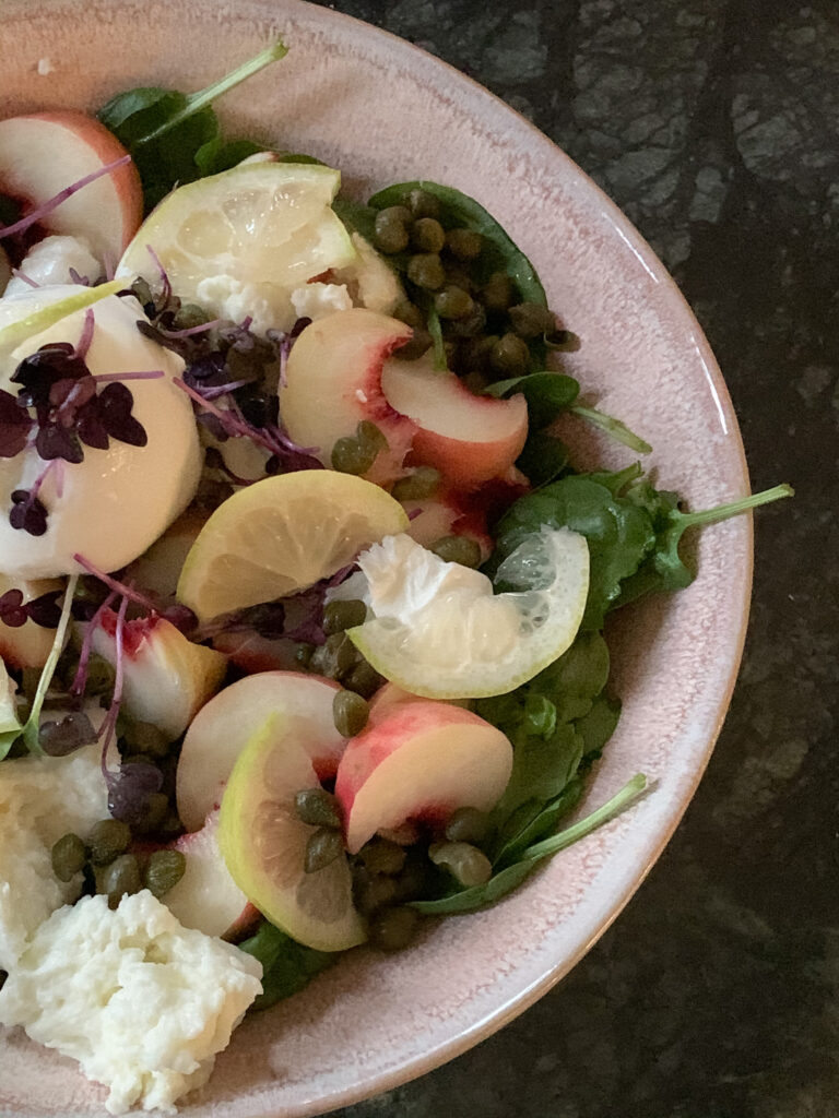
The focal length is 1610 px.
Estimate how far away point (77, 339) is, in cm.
35.5
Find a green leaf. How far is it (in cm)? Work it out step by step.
Pixel: (531, 858)
Edge pixels: (424, 915), (646, 785)
Apparent span = √((646 - 424)² + (915 - 785)²) = 257 px
Actual span ≈ 5.6 cm
Distance = focal length · actual span / apparent span = 1610 · 5.6 / 257 = 35.1 cm
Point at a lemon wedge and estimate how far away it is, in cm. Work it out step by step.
Pixel: (469, 617)
Edge pixels: (347, 635), (586, 597)
Apparent span = √((586 - 347)² + (635 - 597)²) = 242 px
Actual span ≈ 5.4 cm
Distance = focal length · actual span / apparent span = 1610 · 5.4 / 242 = 35.9 cm
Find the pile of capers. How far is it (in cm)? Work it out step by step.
Pixel: (459, 293)
Edge pixels: (389, 205), (523, 373)
Apparent span = √((523 - 389)² + (373 - 205)²) = 215 px
Actual span ≈ 5.3 cm
Distance = focal length · actual span / apparent span = 1610 · 5.3 / 215 = 39.7 cm
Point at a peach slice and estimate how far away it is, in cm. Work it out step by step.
Pixel: (418, 770)
Edge pixels: (338, 798), (506, 738)
Apparent span = √((506 - 338)² + (798 - 738)²) = 178 px
Actual span ≈ 3.9 cm
Distance = focal length · actual span / apparent span = 1610 · 3.9 / 178 = 35.3 cm
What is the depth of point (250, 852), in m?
0.34
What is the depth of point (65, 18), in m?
0.39
